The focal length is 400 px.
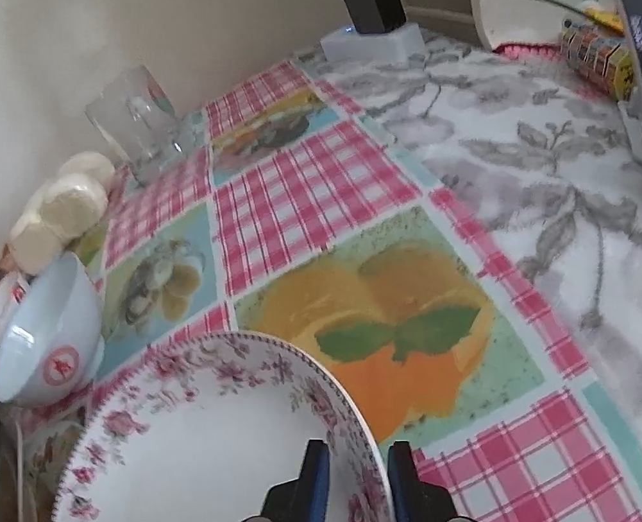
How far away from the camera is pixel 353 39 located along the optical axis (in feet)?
1.263

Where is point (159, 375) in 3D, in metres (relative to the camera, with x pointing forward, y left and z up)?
(0.171, 0.078, -0.051)

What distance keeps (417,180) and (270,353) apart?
5.32 inches

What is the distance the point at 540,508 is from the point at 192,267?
239mm

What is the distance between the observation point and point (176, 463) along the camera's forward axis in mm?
158

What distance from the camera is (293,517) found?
0.074 metres

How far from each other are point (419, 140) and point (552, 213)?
10.7cm

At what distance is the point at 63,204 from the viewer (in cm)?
37.7

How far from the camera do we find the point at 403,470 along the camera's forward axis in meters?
0.087

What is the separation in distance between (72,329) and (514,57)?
0.405 metres

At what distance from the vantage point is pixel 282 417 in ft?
0.457

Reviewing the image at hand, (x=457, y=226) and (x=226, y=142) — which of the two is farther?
(x=226, y=142)

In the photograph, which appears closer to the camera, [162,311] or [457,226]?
[457,226]

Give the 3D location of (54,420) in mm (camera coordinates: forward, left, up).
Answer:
(230, 205, -105)

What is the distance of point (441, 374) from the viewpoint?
0.142m

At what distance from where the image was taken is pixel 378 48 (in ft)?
1.220

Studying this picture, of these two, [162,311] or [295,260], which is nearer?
[295,260]

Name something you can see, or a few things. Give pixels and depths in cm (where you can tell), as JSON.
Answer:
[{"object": "charger", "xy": [372, 5]}, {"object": "pale blue bowl", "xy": [51, 339], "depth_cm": 18.5}, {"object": "glass mug", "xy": [141, 121]}, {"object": "stand", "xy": [632, 128], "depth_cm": 19.3}]
